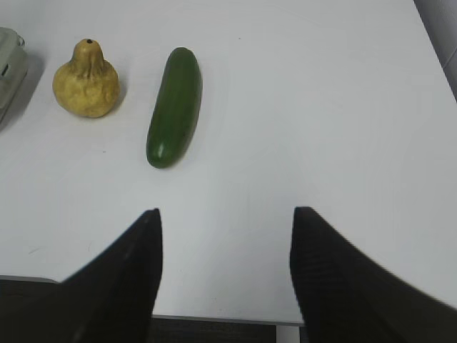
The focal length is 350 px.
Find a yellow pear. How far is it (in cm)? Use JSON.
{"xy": [86, 88], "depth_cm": 39.0}
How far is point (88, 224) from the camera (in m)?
0.35
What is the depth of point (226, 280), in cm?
32.7
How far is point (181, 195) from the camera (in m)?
0.38
